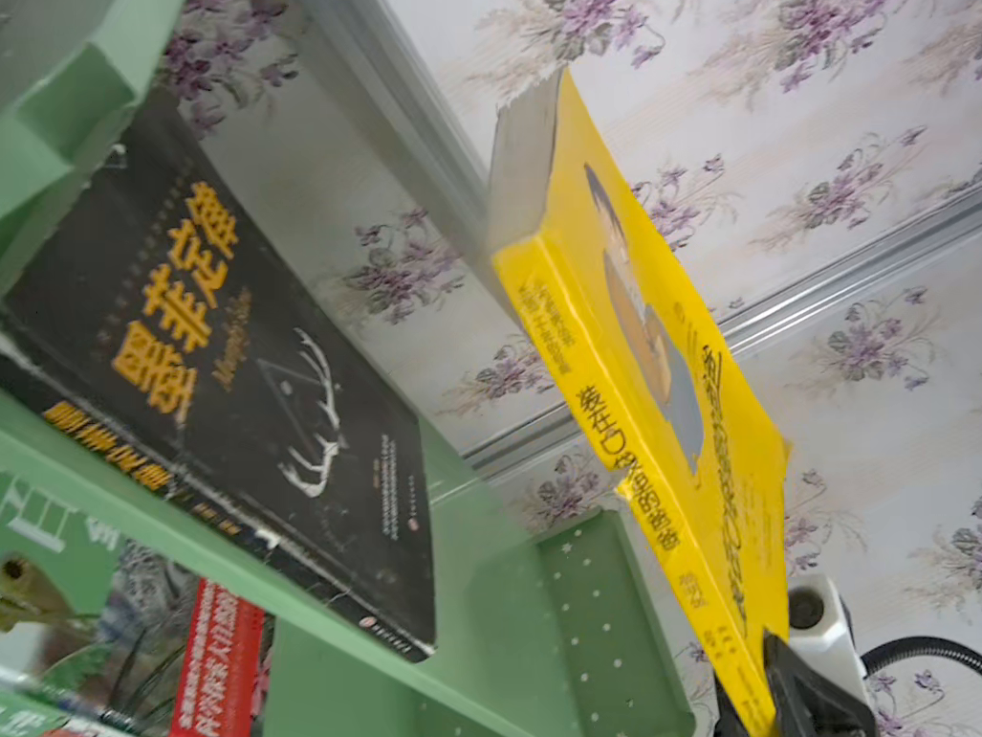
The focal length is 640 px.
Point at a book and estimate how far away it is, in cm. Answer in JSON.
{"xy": [154, 330], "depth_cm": 21.2}
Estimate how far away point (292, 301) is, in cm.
30.9
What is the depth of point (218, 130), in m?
0.39
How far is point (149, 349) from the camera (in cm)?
20.7
